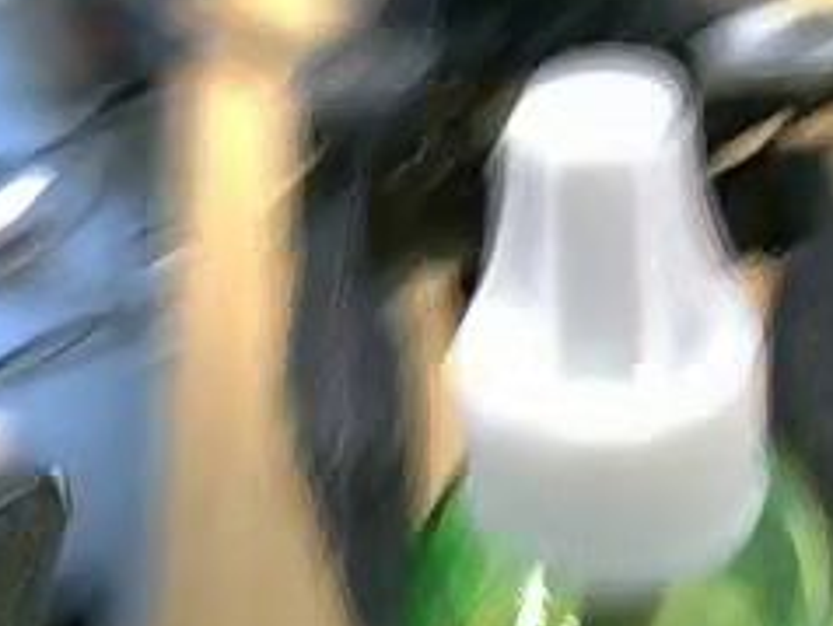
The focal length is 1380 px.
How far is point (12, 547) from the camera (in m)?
0.092
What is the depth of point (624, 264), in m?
0.102
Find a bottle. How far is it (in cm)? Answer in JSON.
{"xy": [631, 589], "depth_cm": 11.5}
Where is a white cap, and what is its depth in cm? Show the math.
Location: (610, 389)
Edge pixels: (460, 329), (757, 311)
Size in the image = √((757 − 460)² + (329 − 311)²) = 298 px
True size ≈ 2.4 cm
Depth = focal length × true size / size in the image = 1380 × 2.4 / 298 = 11.1 cm
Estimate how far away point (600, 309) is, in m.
0.104
